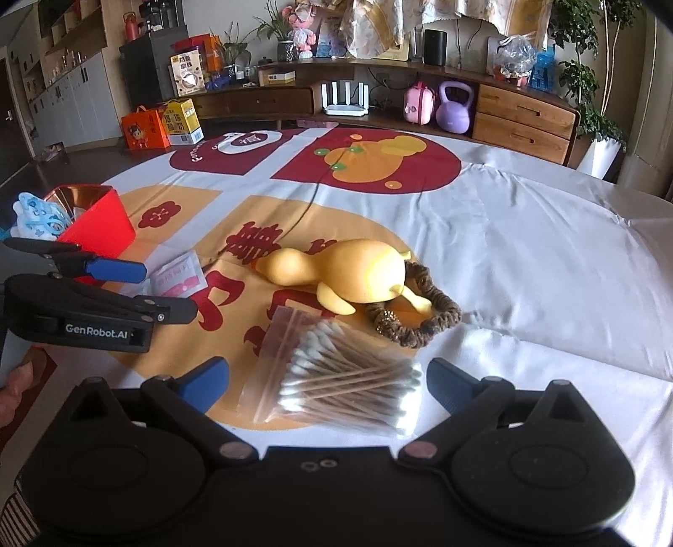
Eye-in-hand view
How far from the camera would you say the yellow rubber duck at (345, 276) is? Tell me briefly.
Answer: The depth of the yellow rubber duck at (345, 276) is 0.194 metres.
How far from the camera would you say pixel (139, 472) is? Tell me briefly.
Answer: The depth of pixel (139, 472) is 0.043 metres.
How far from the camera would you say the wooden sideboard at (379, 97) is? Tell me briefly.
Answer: The depth of the wooden sideboard at (379, 97) is 1.602 metres.
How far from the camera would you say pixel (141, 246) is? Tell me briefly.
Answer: The depth of pixel (141, 246) is 0.281 metres.
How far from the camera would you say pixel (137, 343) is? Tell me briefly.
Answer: The depth of pixel (137, 343) is 0.144 metres.
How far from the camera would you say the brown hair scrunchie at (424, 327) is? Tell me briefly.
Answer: The depth of the brown hair scrunchie at (424, 327) is 0.182 metres.
